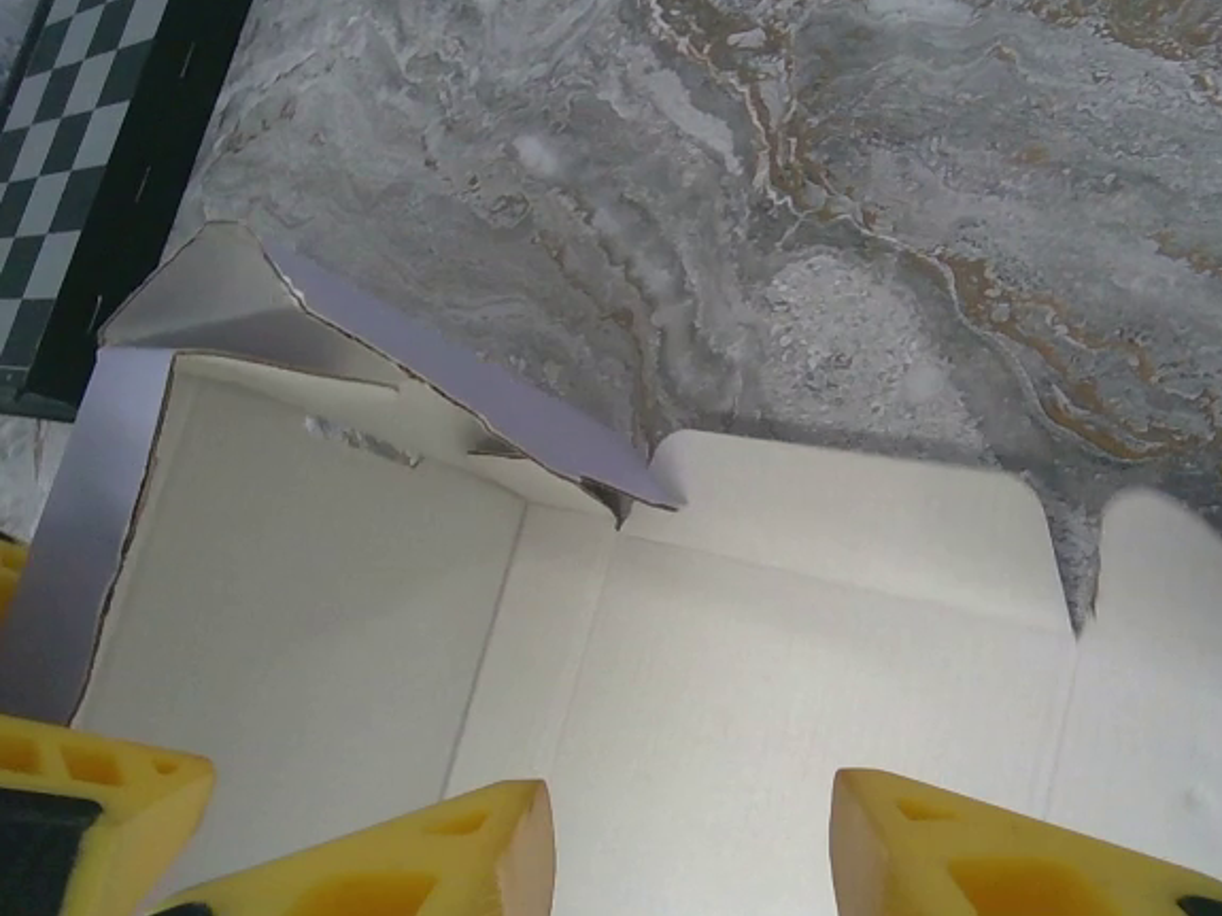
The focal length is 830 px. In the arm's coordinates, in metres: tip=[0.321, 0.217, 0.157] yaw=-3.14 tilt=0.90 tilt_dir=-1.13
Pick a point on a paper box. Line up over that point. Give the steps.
Paper box: pixel (343, 564)
Spot straight below the gripper: (951, 804)
Gap right in the image ~ -0.140 m
Gap up in the image ~ 0.065 m
Image right, in the arm's axes = (cos(yaw), sin(yaw)) = (cos(-3.14), sin(-3.14)) = (-1.000, -0.002)
Image up, in the arm's axes = (-sin(yaw), cos(yaw)) = (0.002, -1.000)
Move = gap right * image right + gap up * image up = -0.140 * (-1.000, -0.002) + 0.065 * (0.002, -1.000) = (0.140, -0.065) m
New position = tip + move = (0.321, 0.217) + (0.140, -0.065) = (0.461, 0.152) m
Length of the move = sqrt(0.140**2 + (-0.065)**2) = 0.154 m
Lined up before the move (within 0.02 m)? 0.154 >= 0.02, so no
